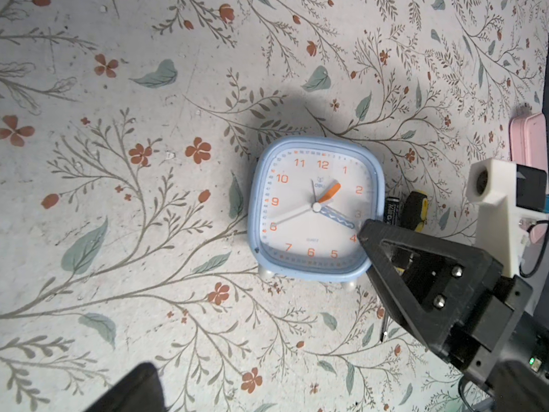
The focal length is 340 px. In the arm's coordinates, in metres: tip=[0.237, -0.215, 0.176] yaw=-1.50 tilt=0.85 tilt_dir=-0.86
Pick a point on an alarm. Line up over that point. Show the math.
Alarm: at (320, 187)
Spot straight below the gripper: (152, 272)
Offset right in the picture ~ 0.088 m
Offset up in the picture ~ 0.048 m
Picture right, in the arm's axes = (cos(yaw), sin(yaw)) = (cos(-1.50), sin(-1.50)) = (0.071, -0.997)
Picture up, in the arm's axes = (-sin(yaw), cos(yaw)) = (0.997, 0.071)
Move = offset right * picture right + offset up * picture up = 0.088 * (0.071, -0.997) + 0.048 * (0.997, 0.071) = (0.054, -0.084) m
Target = tip + move = (0.237, -0.215) + (0.054, -0.084) = (0.291, -0.299) m
Distance to move = sqrt(0.054**2 + (-0.084)**2) = 0.100 m
Lined up already (within 0.02 m)? 0.100 >= 0.02, so no
